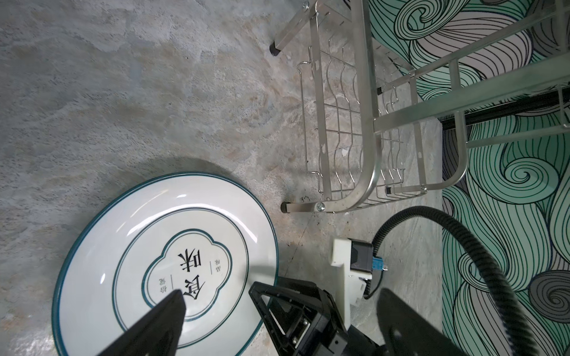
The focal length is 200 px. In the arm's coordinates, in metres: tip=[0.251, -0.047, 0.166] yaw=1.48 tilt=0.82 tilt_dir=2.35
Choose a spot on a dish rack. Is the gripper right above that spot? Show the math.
Dish rack: at (375, 174)
Going straight down, the gripper lands at: (198, 247)
Gap right in the image ≈ 0.114 m
Gap up in the image ≈ 0.068 m
Image right, in the arm's axes = (cos(yaw), sin(yaw)) = (cos(1.48), sin(1.48)) = (0.091, 0.996)
Image up, in the arm's axes = (-sin(yaw), cos(yaw)) = (-0.996, 0.091)
Move = gap right · image right + gap up · image up = 0.114 · (0.091, 0.996) + 0.068 · (-0.996, 0.091) = (-0.057, 0.120) m
Goal = tip + move = (0.251, -0.047) + (-0.057, 0.120) = (0.194, 0.073) m
Distance to move = √((-0.057)² + 0.120²) = 0.133 m
Lined up (within 0.02 m)? 0.133 ≥ 0.02, so no
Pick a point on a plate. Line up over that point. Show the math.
Plate: at (185, 234)
Going straight down, the gripper lands at: (198, 247)
Gap right in the image ≈ -0.014 m
Gap up in the image ≈ 0.015 m
Image right, in the arm's axes = (cos(yaw), sin(yaw)) = (cos(1.48), sin(1.48)) = (0.091, 0.996)
Image up, in the arm's axes = (-sin(yaw), cos(yaw)) = (-0.996, 0.091)
Move = gap right · image right + gap up · image up = -0.014 · (0.091, 0.996) + 0.015 · (-0.996, 0.091) = (-0.016, -0.013) m
Goal = tip + move = (0.251, -0.047) + (-0.016, -0.013) = (0.235, -0.060) m
Distance to move = √((-0.016)² + (-0.013)²) = 0.021 m
Lined up already (within 0.02 m)? 0.021 ≥ 0.02, so no
